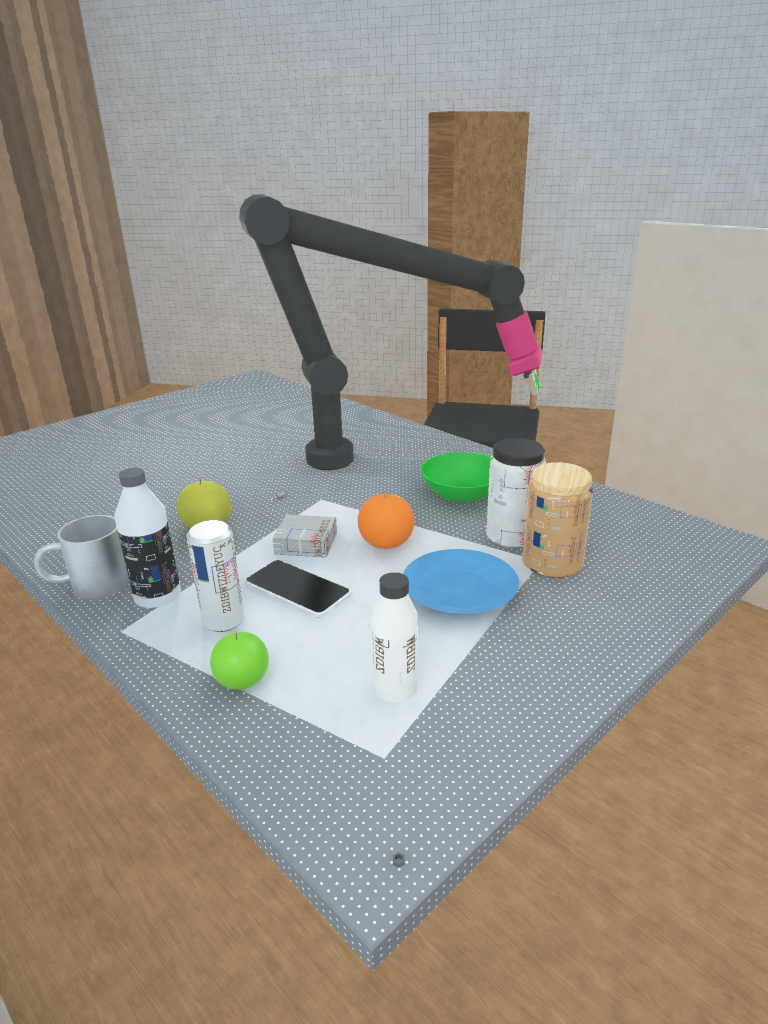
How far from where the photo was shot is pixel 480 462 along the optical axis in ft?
3.999

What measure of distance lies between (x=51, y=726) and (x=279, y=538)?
4.529ft

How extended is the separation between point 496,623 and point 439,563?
0.139m

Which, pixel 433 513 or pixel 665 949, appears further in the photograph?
pixel 665 949

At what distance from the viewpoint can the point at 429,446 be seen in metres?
1.375

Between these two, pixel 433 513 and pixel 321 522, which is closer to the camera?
pixel 321 522

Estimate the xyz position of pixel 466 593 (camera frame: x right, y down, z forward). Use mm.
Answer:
(109, 108, 921)

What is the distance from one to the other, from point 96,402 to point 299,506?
3592 mm

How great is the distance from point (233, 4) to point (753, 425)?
3.414 metres

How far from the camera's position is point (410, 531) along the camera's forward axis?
3.321 feet

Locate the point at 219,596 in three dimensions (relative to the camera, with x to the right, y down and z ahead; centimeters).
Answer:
(-19.8, 10.2, 83.8)

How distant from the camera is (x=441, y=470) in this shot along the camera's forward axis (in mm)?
1220

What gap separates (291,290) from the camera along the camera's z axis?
113.6 centimetres

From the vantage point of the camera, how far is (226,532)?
0.818m

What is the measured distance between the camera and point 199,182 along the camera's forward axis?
4121mm

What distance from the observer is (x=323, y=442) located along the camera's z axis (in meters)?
1.278

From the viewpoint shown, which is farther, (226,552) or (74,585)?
(74,585)
